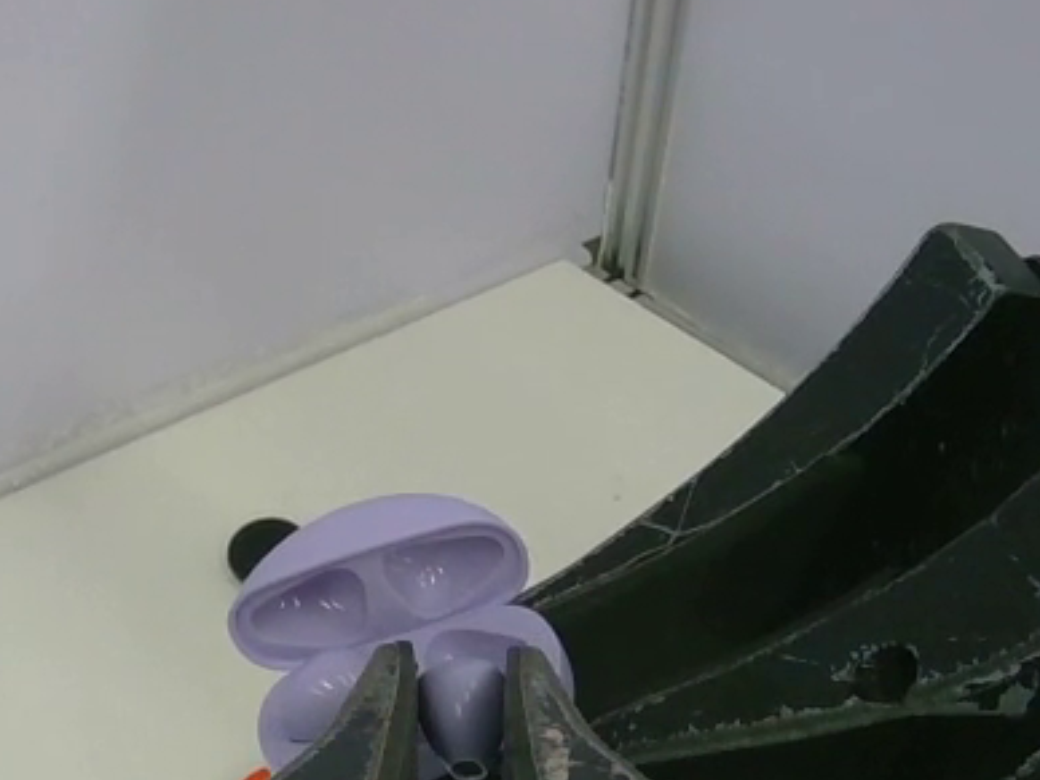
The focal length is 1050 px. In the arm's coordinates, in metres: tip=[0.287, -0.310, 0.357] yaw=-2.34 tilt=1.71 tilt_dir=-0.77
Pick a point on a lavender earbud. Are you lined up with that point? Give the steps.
Lavender earbud: at (465, 746)
Where the gripper would land if it went straight down: (461, 700)
Gap right in the image ≈ 0.001 m
Gap up in the image ≈ -0.004 m
Image right, in the arm's axes = (cos(yaw), sin(yaw)) = (cos(-2.34), sin(-2.34)) = (-0.696, -0.718)
Image up, in the arm's axes = (-sin(yaw), cos(yaw)) = (0.718, -0.696)
Move = gap right × image right + gap up × image up = 0.001 × (-0.696, -0.718) + (-0.004) × (0.718, -0.696) = (-0.004, 0.002) m
Target = tip + move = (0.287, -0.310) + (-0.004, 0.002) = (0.283, -0.308) m
Length of the move = √((-0.004)² + 0.002²) = 0.004 m
Lined up (within 0.02 m)? 0.004 < 0.02, so yes
